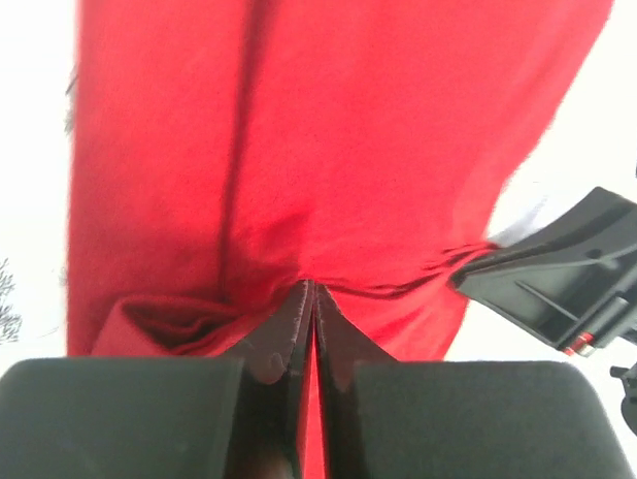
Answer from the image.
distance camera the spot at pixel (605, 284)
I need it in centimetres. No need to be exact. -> 25 centimetres
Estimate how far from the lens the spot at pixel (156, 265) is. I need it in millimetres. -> 133 millimetres
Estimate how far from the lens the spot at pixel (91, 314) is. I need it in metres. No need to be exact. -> 0.13 metres
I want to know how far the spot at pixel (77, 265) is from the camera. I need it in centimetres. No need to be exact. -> 12 centimetres
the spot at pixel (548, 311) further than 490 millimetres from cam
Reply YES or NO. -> NO
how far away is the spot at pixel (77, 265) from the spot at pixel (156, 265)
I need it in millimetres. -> 23 millimetres
